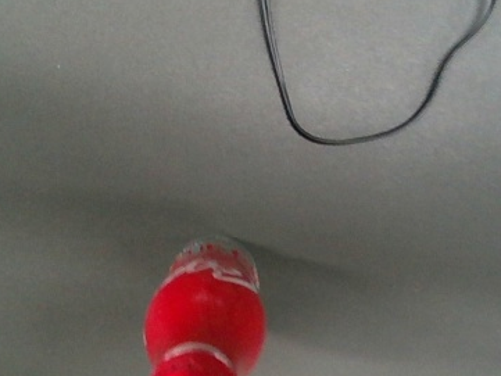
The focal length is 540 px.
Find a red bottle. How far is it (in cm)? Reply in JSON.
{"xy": [204, 323], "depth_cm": 20.1}
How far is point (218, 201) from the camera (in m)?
0.33
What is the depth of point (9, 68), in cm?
31.8
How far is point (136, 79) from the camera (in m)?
0.32
